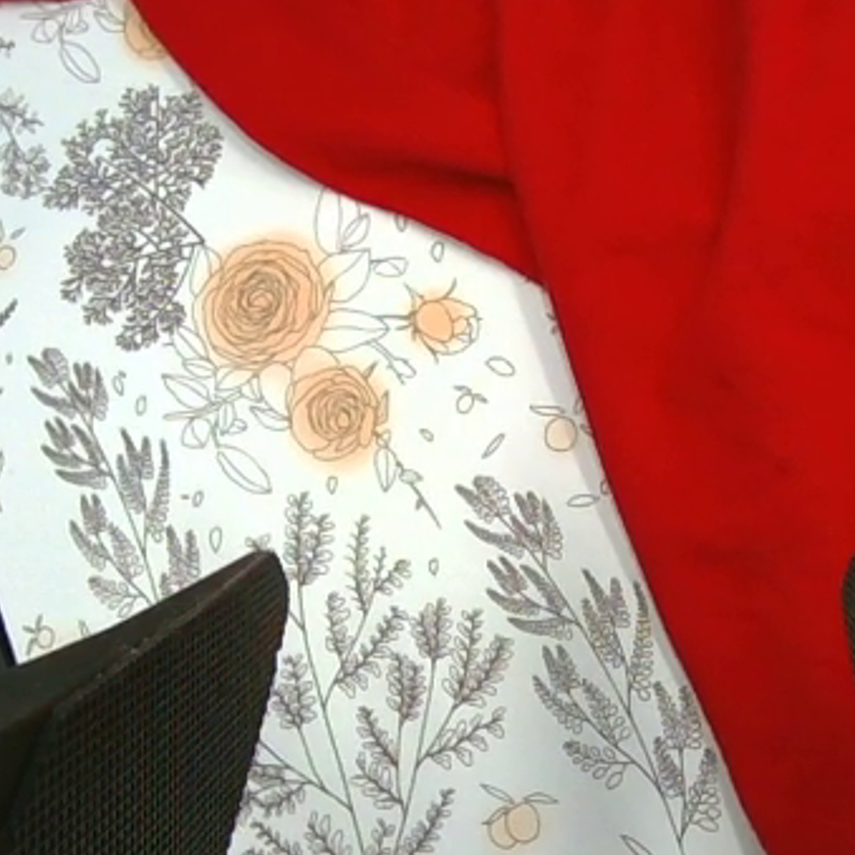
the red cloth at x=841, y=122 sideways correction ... right 68 mm
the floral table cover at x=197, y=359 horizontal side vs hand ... left
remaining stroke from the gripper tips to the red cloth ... 138 mm
